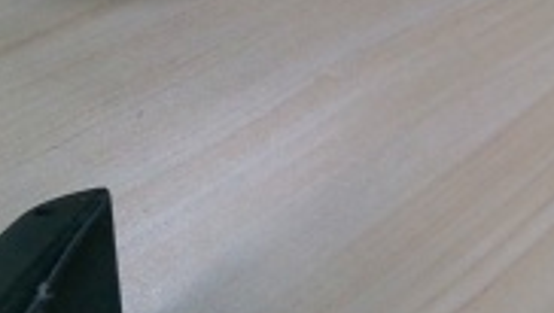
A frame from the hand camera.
The depth of point (436, 147) is 16.8 cm.
The depth of point (467, 120) is 17.5 cm.
The depth of point (388, 144) is 16.5 cm.
